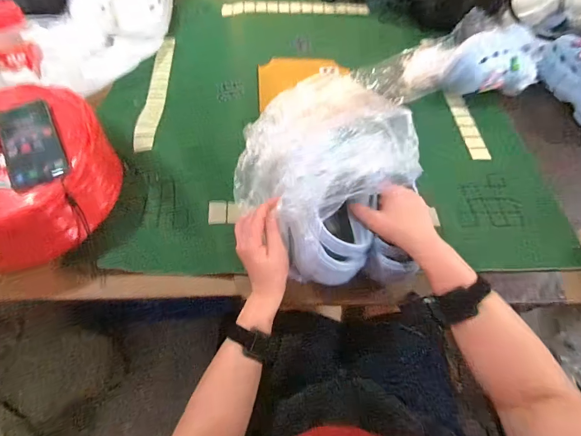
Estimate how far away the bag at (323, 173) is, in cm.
50.4
